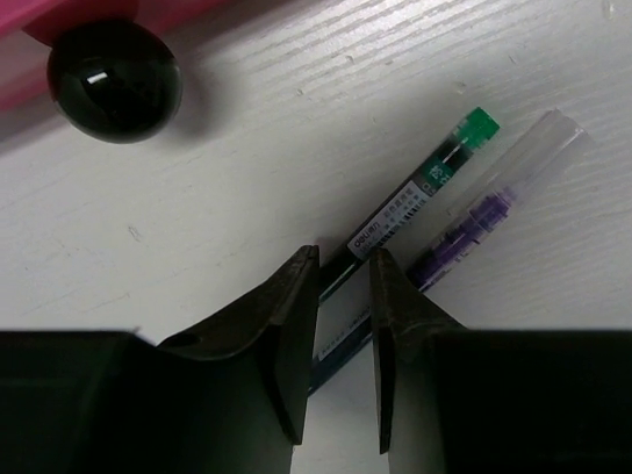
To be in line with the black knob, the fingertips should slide 5 centimeters to the left.
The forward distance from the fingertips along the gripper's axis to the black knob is 1 centimeter.
